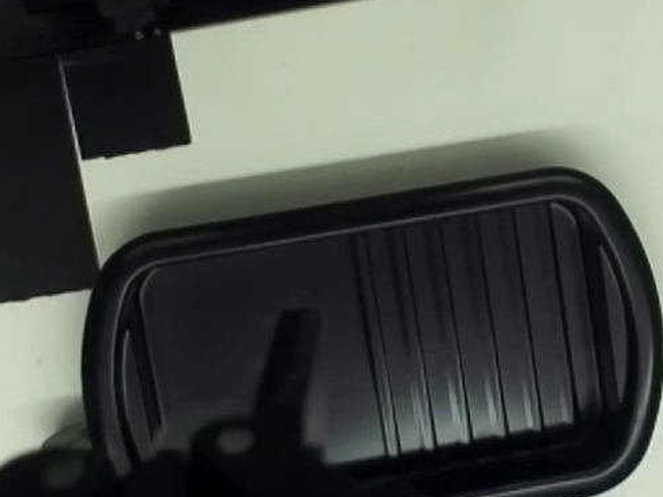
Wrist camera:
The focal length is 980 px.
The photo places the point at <31, 185> at a depth of 0.463 m.
The estimated depth of the point at <418, 114> from the camera is 0.462 m.
The distance from the camera to the point at <115, 291> is 0.439 m.
From the point at <31, 185> to the point at <115, 291> it is 0.069 m.
The camera sees the point at <369, 248> at a depth of 0.464 m.
